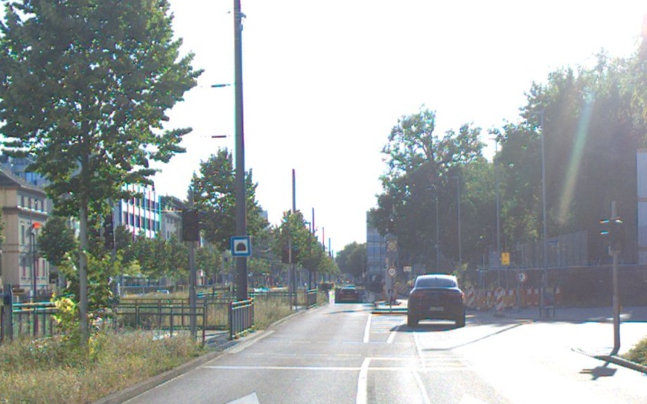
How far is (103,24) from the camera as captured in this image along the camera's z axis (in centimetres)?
1988

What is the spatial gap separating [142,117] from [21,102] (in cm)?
191

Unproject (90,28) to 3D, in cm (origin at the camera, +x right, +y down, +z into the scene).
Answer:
(-360, -256, 1948)

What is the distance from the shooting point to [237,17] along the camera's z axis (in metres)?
38.0

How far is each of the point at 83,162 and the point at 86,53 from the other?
1.68 metres

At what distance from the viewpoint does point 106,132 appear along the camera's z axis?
1956 cm

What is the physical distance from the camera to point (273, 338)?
1297 inches

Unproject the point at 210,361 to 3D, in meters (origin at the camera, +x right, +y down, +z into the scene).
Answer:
(-2.20, 2.97, 23.76)

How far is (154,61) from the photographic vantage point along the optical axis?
787 inches

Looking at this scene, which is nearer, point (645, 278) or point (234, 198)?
point (234, 198)

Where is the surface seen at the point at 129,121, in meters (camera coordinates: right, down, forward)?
(-3.25, -1.28, 20.89)

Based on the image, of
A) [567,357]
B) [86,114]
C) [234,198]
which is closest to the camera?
[86,114]

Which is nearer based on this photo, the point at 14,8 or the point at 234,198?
the point at 14,8

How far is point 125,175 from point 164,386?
3.75 meters

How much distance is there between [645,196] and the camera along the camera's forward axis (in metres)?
70.4

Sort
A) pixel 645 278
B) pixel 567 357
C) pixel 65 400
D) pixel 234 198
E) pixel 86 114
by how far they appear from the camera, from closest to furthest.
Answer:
pixel 65 400 → pixel 86 114 → pixel 567 357 → pixel 234 198 → pixel 645 278

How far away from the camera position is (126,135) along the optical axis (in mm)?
20855

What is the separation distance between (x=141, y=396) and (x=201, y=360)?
630 cm

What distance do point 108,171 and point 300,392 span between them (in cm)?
525

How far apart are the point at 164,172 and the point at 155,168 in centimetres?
24

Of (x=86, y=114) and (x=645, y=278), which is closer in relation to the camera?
(x=86, y=114)

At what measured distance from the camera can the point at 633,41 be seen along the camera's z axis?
2342 centimetres

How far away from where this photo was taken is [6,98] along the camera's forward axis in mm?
20008
